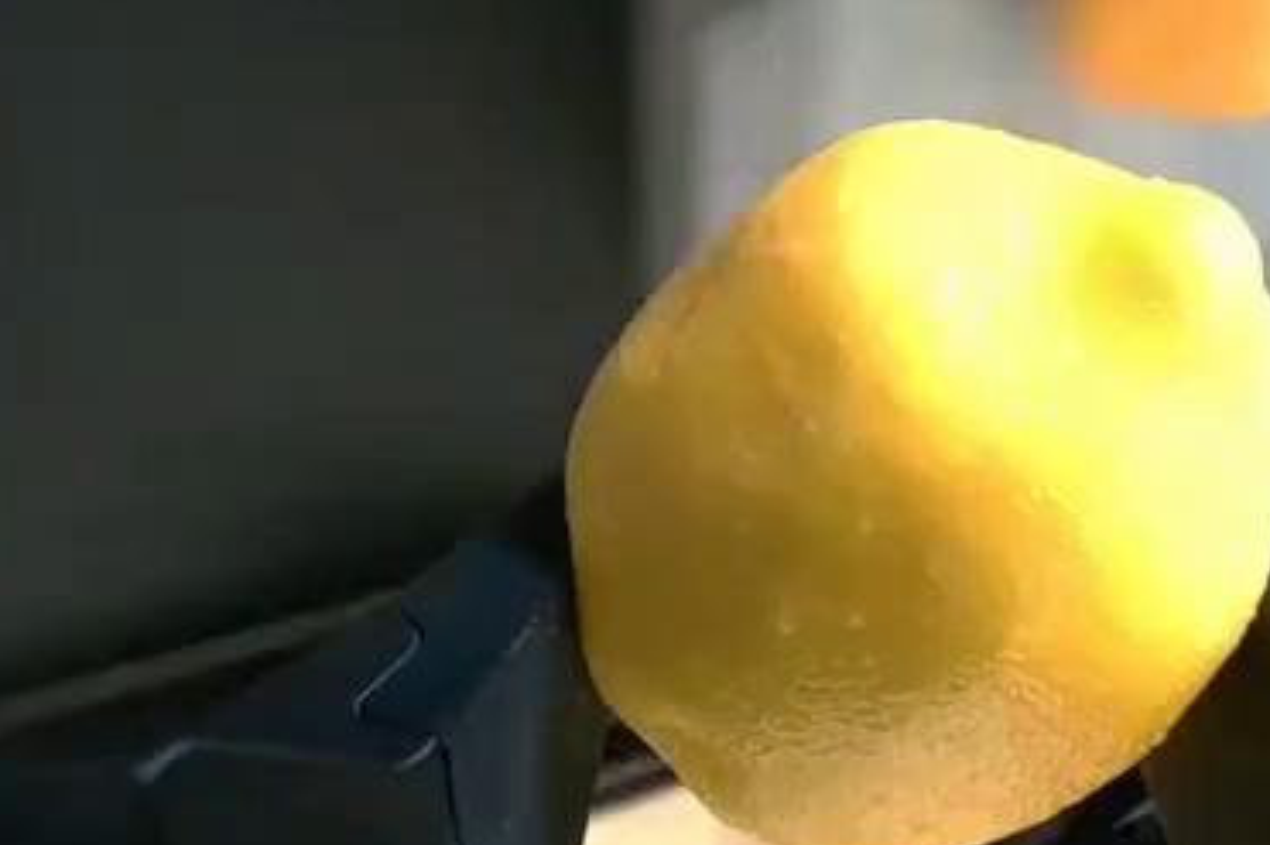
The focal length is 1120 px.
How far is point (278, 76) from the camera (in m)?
0.193
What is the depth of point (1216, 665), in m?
0.076
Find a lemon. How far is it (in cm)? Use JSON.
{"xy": [939, 490], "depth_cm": 6.9}
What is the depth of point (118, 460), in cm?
22.2
